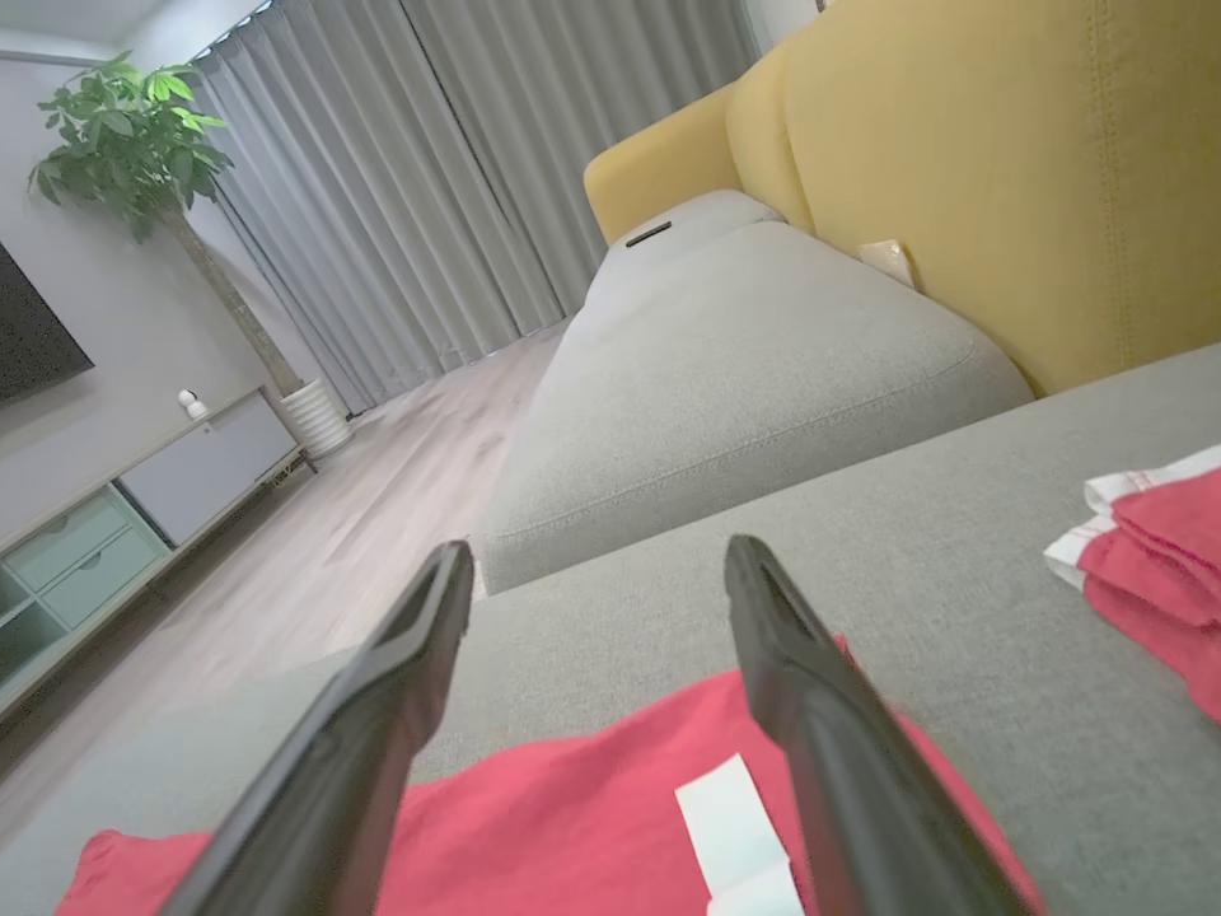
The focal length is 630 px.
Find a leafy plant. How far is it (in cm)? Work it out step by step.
Pixel: (134, 141)
Edges: (44, 196), (198, 107)
Size in pixels = sqrt((198 - 44)**2 + (196 - 107)**2) = 178 px
Real size ~ 80.3 cm
Depth = focal length * real size / size in pixels = 630 * 80.3 / 178 = 284.2 cm
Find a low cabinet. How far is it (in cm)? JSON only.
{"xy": [32, 561], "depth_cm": 185.4}
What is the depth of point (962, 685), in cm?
22.8
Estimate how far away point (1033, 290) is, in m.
0.515
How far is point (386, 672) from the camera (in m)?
0.079
